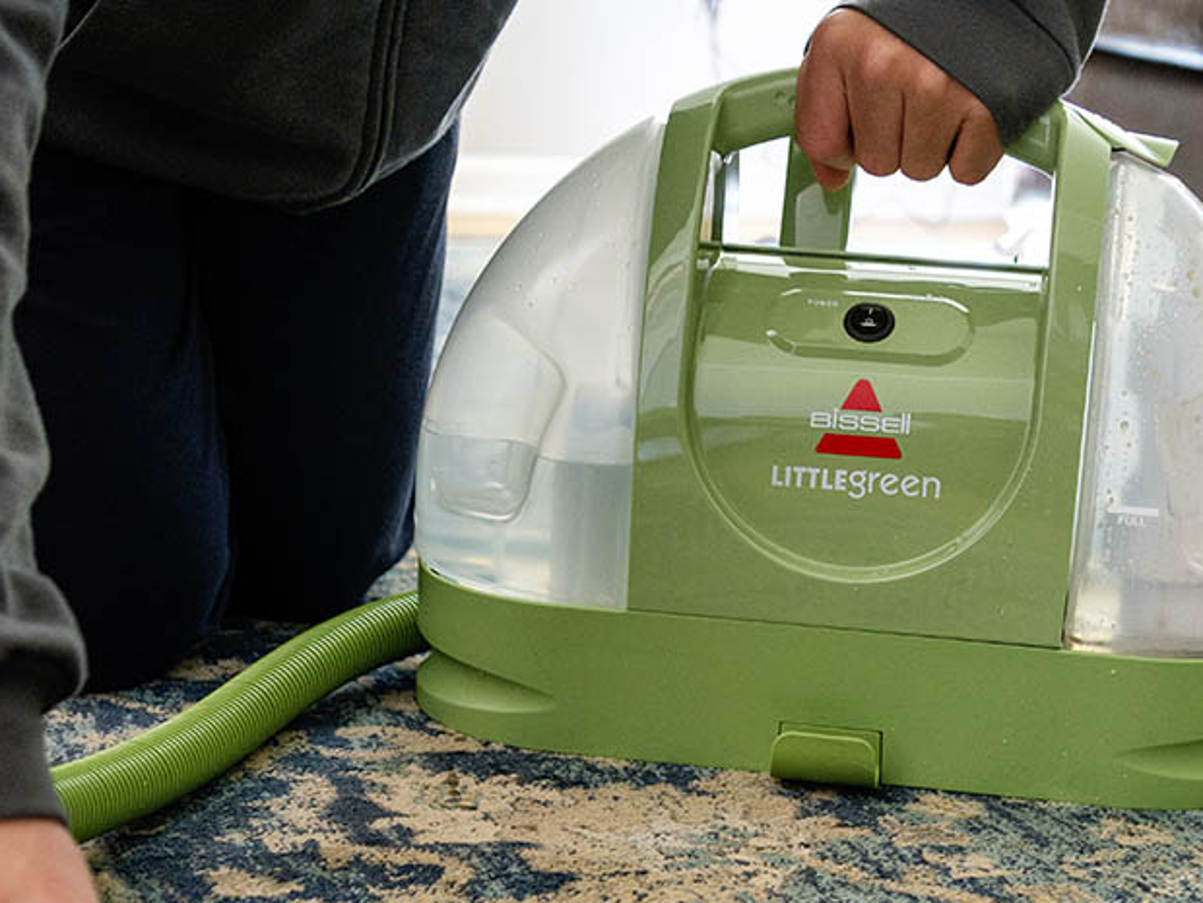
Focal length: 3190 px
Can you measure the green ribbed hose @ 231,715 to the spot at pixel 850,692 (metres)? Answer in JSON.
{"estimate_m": 0.26}
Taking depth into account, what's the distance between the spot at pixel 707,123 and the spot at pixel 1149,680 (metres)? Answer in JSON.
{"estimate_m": 0.30}
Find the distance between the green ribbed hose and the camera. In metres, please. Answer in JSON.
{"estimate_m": 1.33}
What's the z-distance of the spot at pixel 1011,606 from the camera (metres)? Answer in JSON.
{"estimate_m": 1.34}
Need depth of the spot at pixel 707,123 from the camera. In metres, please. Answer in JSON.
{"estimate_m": 1.35}
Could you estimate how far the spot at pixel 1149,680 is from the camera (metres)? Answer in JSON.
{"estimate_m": 1.35}
